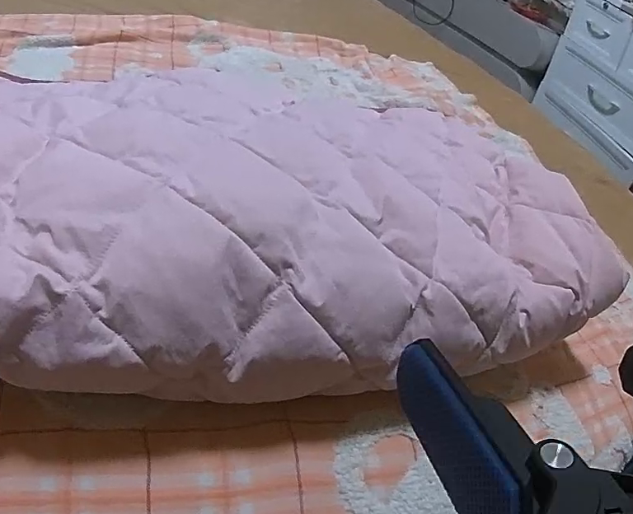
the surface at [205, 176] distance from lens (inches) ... 10.1
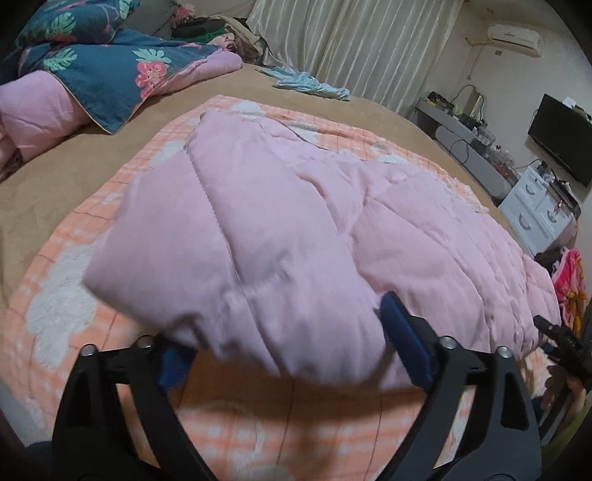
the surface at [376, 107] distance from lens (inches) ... 50.3
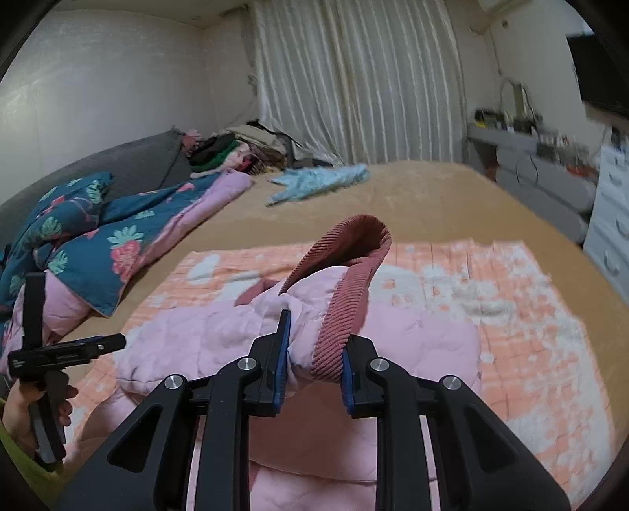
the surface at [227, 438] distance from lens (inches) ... 1.7
